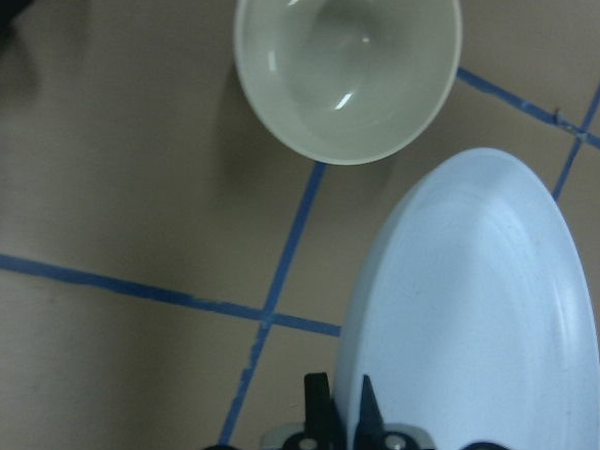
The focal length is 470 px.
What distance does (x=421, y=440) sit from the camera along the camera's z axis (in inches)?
4.61

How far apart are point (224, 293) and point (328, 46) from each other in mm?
203

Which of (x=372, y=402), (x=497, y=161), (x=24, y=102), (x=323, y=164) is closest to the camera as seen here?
(x=372, y=402)

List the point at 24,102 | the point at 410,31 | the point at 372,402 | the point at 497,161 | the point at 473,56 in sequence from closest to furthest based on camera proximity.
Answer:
the point at 372,402 → the point at 497,161 → the point at 24,102 → the point at 410,31 → the point at 473,56

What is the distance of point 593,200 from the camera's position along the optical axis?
0.482 metres

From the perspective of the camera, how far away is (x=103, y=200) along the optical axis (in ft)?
1.083

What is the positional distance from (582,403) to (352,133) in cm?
21.4

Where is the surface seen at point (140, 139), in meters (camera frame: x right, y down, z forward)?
(-0.110, -0.059, 0.330)

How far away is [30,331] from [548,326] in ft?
1.086

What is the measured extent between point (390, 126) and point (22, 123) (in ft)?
0.794

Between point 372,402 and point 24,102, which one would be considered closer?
point 372,402

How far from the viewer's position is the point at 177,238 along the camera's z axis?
352 mm

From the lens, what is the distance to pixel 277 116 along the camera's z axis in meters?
0.321

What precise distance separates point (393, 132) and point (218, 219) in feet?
0.469

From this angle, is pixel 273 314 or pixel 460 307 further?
pixel 273 314

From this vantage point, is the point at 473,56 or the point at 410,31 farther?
the point at 473,56

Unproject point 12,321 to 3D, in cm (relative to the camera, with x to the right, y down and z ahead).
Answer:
(-19.9, 6.7, 32.6)

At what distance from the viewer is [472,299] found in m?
0.224

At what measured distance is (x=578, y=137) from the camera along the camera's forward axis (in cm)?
45.8

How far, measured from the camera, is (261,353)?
1.297 feet

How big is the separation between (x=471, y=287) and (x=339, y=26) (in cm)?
22.1

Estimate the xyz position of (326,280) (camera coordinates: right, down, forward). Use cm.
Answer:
(2.3, 4.7, 40.1)

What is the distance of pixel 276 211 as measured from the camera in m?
0.373
